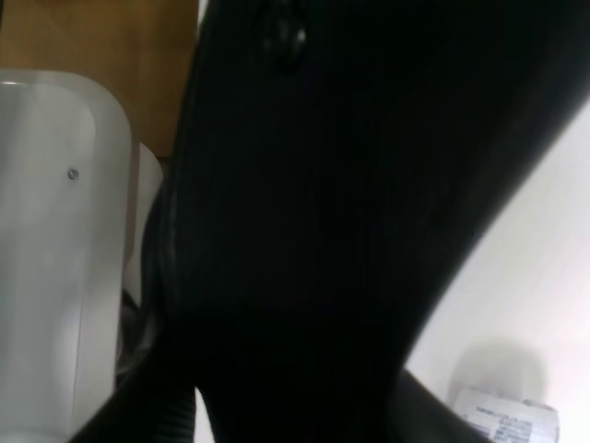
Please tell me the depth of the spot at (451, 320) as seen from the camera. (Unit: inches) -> The camera is 12.1 inches from the spot at (451, 320).
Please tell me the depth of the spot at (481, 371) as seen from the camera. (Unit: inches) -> The camera is 11.9 inches from the spot at (481, 371).
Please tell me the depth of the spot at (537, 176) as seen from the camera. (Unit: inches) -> The camera is 12.6 inches from the spot at (537, 176).
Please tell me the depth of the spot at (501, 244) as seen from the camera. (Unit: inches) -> The camera is 12.4 inches from the spot at (501, 244).
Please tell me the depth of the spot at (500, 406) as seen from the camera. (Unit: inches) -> The camera is 10.7 inches from the spot at (500, 406).
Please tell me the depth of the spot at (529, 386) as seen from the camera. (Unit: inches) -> The camera is 11.9 inches from the spot at (529, 386).
